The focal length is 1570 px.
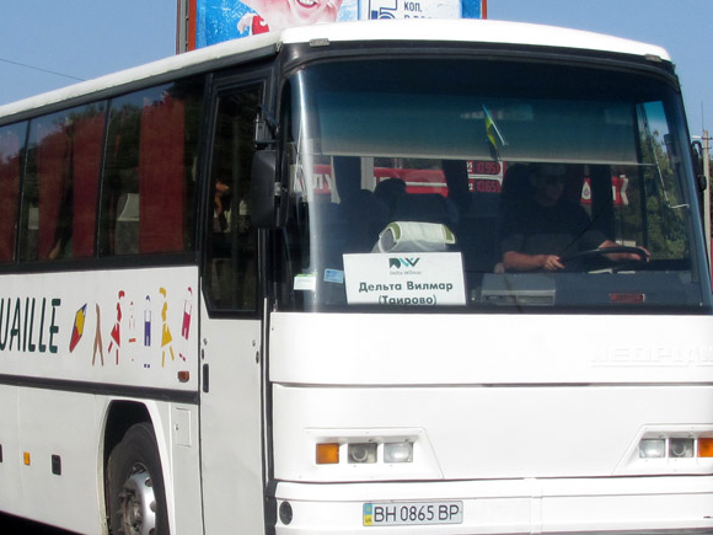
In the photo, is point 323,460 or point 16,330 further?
point 16,330

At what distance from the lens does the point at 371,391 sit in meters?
7.28

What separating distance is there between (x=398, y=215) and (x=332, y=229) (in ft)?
1.10

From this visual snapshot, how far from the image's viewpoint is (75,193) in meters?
10.1

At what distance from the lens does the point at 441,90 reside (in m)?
7.72

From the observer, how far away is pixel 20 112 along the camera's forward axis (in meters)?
11.2

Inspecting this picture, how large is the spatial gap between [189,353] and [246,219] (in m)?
0.94

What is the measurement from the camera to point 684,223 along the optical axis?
8098 mm

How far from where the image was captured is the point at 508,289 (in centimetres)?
757

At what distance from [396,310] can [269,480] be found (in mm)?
1016

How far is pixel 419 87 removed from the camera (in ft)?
25.2

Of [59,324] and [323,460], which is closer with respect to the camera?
[323,460]

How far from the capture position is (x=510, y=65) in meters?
7.90

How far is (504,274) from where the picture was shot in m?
7.59

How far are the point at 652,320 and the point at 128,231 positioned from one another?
10.6 ft

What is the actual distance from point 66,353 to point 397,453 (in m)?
3.40

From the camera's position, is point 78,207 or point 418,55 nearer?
point 418,55

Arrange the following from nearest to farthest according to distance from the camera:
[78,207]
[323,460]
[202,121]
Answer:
[323,460] → [202,121] → [78,207]

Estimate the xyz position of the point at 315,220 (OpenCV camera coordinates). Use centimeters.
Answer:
(-19, -22, 735)

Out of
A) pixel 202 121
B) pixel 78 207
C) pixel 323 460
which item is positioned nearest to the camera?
pixel 323 460

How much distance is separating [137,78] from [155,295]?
1433mm

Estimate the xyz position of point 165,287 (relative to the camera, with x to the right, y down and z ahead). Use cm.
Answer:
(-107, 11, 875)

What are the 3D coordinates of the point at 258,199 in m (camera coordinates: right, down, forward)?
(-0.45, -0.31, 7.27)
